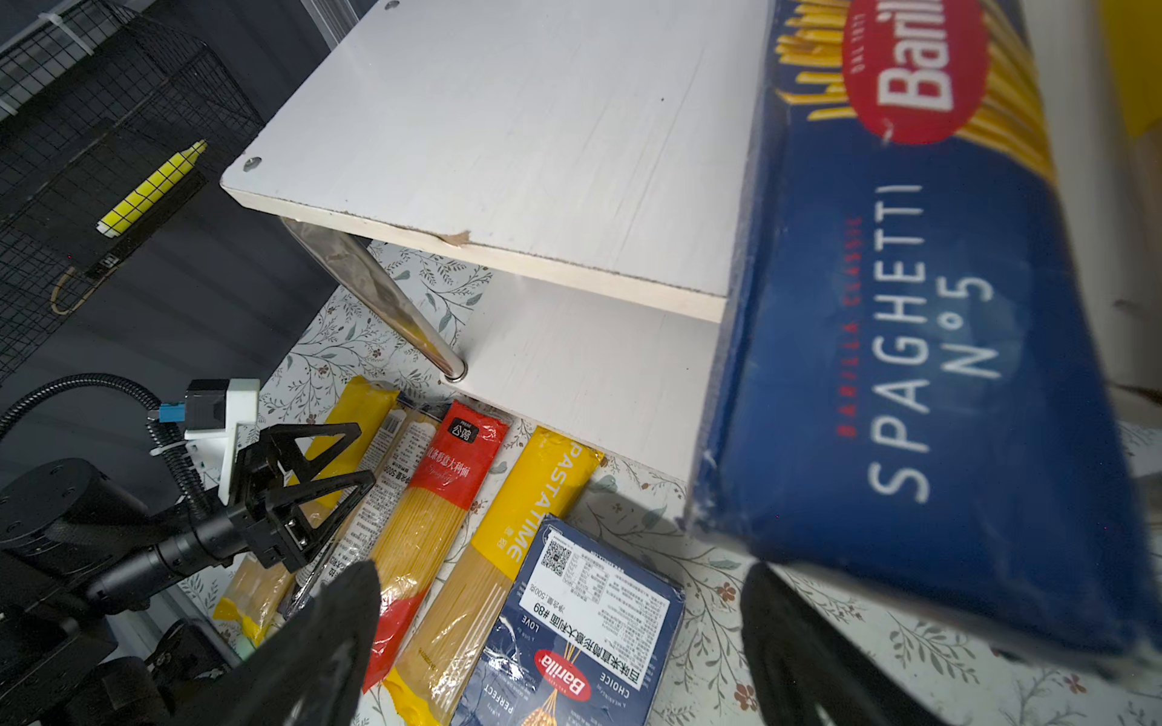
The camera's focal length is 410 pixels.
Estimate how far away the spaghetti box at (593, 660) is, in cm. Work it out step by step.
True span: about 13.9 cm
Opposite edges: (497, 618), (657, 689)
Span in pixels = sqrt((657 - 497)^2 + (689 - 618)^2) = 175 px
Distance = focal length * true span / span in pixels = 410 * 13.9 / 175 = 32.6 cm
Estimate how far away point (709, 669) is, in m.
0.369
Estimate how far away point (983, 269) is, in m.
0.084
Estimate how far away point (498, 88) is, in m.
0.225
